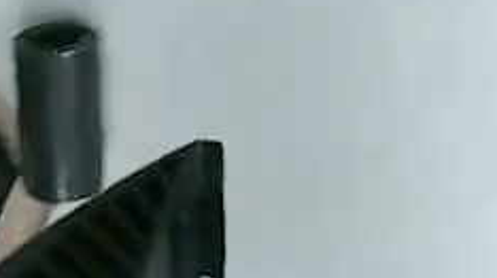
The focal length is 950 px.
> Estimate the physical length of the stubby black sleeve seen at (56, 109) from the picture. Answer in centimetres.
~3.8 cm
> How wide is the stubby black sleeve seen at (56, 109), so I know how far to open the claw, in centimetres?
~1.6 cm
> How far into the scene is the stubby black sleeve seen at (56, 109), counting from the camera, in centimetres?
~19.1 cm
